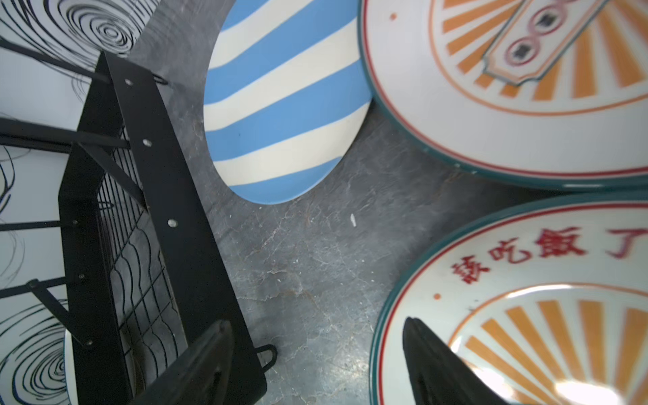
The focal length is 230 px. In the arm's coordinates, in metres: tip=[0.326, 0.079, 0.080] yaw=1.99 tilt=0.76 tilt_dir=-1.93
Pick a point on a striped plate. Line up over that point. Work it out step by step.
Striped plate: pixel (289, 96)
Going straight down, the gripper lands at: (379, 284)
Gap right in the image: about -0.077 m
Gap up in the image: about 0.142 m
Image right, in the arm's axes = (cos(yaw), sin(yaw)) = (cos(1.99), sin(1.99)) = (-0.407, 0.913)
Image up, in the arm's axes = (-sin(yaw), cos(yaw)) = (-0.913, -0.407)
Move = gap right * image right + gap up * image up = -0.077 * (-0.407, 0.913) + 0.142 * (-0.913, -0.407) = (-0.098, -0.128) m
New position = tip + move = (0.326, 0.079) + (-0.098, -0.128) = (0.228, -0.049) m
Distance to move = sqrt((-0.098)^2 + (-0.128)^2) = 0.161 m
Already lined up (within 0.02 m)? 0.161 >= 0.02, so no
